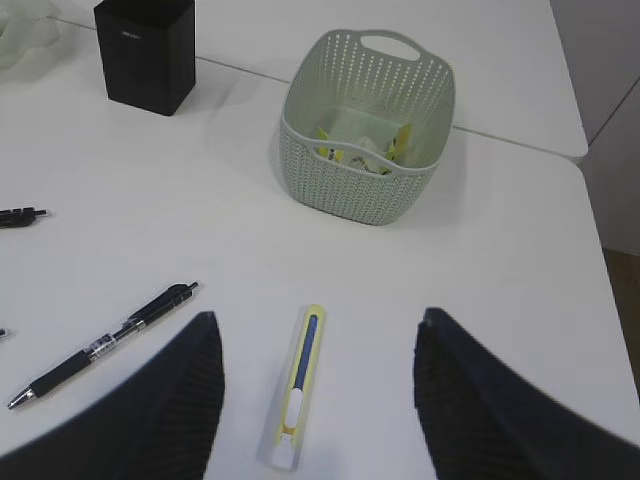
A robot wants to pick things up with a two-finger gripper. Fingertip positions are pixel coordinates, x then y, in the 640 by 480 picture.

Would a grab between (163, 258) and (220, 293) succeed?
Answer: No

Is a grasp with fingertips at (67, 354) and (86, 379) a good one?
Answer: Yes

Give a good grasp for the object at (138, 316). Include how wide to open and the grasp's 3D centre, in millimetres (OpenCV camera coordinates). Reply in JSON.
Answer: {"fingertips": [[99, 329], [121, 356]], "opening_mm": 28, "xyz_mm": [-154, 89, 360]}

